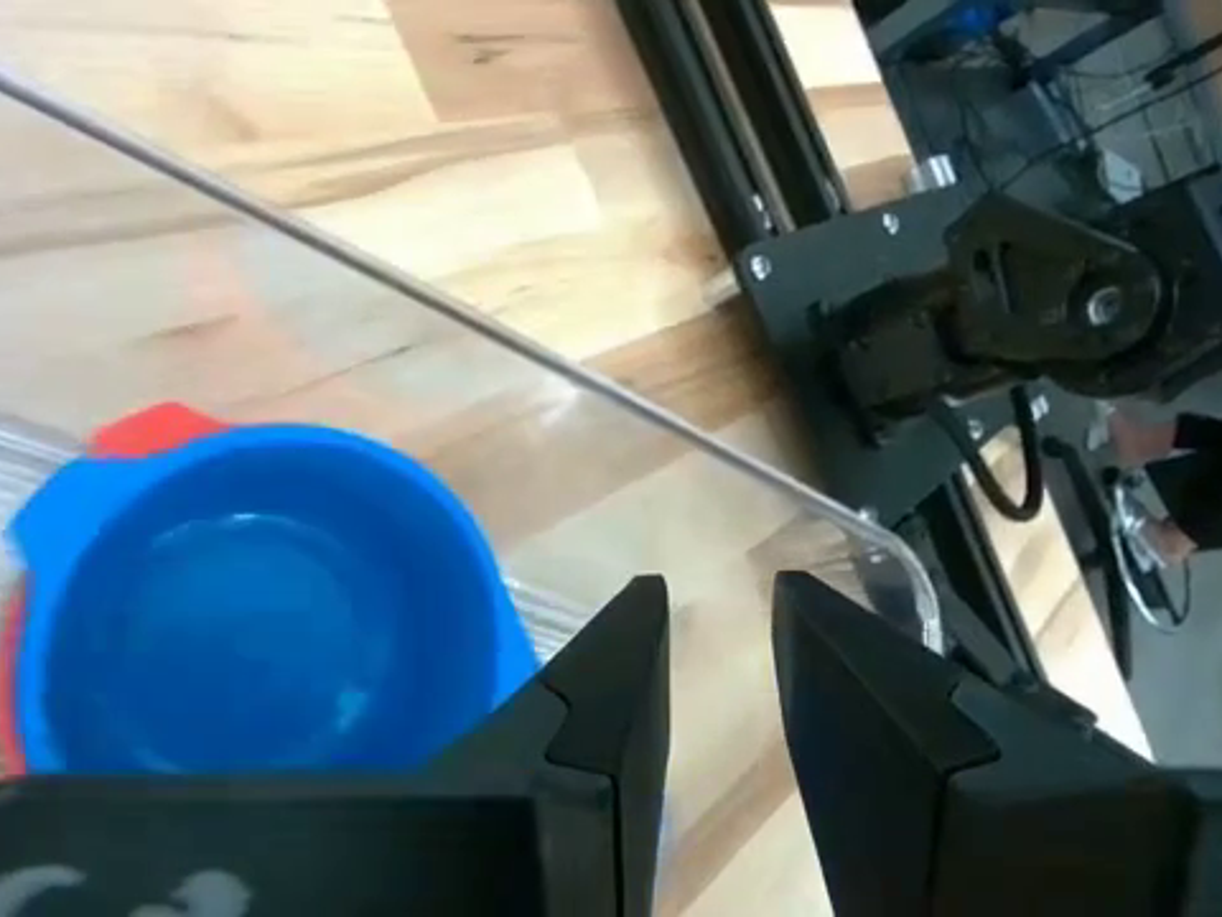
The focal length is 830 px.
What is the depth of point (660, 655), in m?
0.082
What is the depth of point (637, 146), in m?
0.324
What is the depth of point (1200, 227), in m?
0.240
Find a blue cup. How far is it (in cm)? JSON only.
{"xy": [271, 627], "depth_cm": 18.0}
